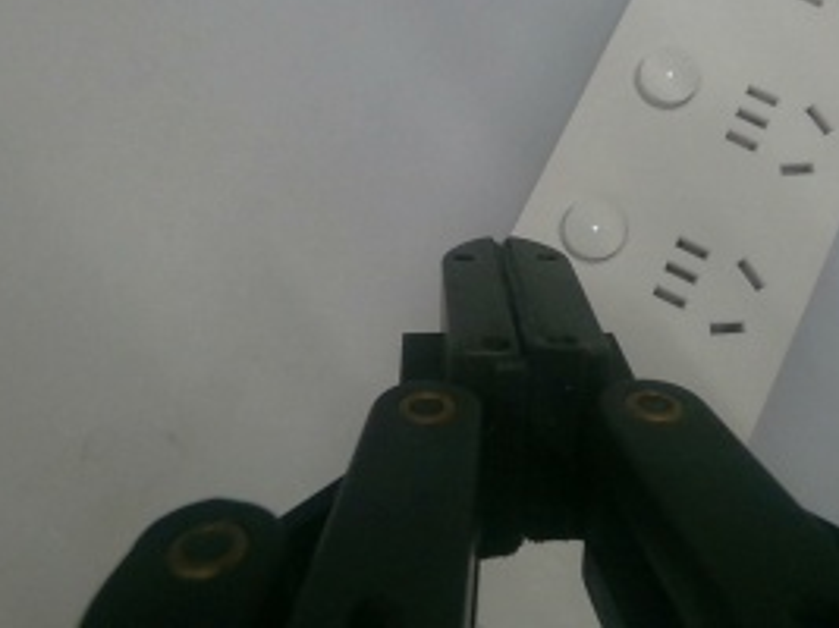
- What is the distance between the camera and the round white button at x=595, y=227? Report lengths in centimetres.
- About 16 centimetres.
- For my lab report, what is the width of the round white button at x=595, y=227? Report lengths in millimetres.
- About 15 millimetres.
